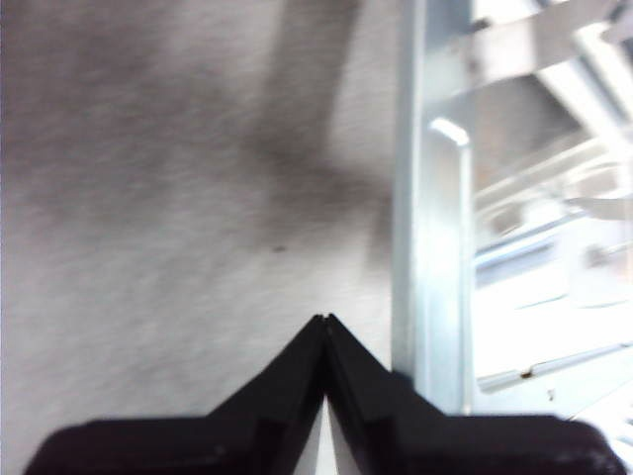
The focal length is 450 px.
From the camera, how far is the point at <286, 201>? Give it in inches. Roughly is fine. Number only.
7
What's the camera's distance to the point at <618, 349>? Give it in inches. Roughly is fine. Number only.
11
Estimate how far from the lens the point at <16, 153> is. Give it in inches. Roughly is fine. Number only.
5
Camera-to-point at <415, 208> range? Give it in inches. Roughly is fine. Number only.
4
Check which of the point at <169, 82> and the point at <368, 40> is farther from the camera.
point at <368, 40>
